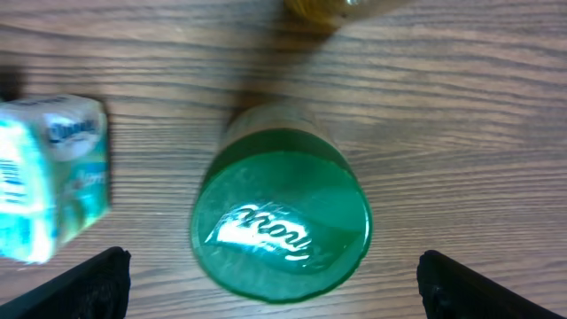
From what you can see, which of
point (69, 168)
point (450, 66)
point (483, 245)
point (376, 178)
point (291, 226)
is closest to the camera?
point (291, 226)

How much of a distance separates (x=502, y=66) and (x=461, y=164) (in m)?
0.06

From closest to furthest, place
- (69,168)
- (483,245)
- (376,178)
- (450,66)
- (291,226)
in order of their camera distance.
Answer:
(291,226)
(69,168)
(450,66)
(376,178)
(483,245)

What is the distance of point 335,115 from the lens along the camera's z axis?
0.17 m

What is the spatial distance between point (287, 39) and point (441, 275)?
0.13 m

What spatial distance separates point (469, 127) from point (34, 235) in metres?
0.25

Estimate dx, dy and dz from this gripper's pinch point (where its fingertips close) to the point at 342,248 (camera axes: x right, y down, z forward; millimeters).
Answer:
(22, -3, 7)

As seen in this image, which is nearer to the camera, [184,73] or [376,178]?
[184,73]

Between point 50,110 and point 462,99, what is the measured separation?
0.723 feet

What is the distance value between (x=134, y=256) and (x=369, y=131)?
18.3cm

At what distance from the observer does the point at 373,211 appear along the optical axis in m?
0.20

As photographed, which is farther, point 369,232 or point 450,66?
point 450,66

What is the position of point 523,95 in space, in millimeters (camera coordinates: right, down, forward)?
(148, -38, 174)

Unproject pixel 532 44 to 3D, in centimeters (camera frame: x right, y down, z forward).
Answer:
(14.5, -6.5, 16.4)

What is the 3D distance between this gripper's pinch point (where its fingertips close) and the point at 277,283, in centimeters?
1.5

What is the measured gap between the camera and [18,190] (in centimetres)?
12.7

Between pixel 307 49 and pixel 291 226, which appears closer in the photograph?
pixel 291 226

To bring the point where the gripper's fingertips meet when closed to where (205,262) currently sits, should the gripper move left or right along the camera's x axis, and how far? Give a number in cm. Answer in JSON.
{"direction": "left", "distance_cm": 2.7}

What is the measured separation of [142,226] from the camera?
0.19 m

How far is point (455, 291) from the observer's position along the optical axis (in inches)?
2.92

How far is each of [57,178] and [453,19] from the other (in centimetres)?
21.9

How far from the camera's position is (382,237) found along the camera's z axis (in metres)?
0.21

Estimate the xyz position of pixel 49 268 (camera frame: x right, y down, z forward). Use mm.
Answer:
(-165, 79, 203)

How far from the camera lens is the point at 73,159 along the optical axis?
0.14 metres

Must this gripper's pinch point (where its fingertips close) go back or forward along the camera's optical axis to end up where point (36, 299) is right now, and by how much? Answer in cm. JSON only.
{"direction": "back", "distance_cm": 3.5}

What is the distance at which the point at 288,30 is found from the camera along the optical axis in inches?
6.09

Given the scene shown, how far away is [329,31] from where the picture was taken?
0.16m
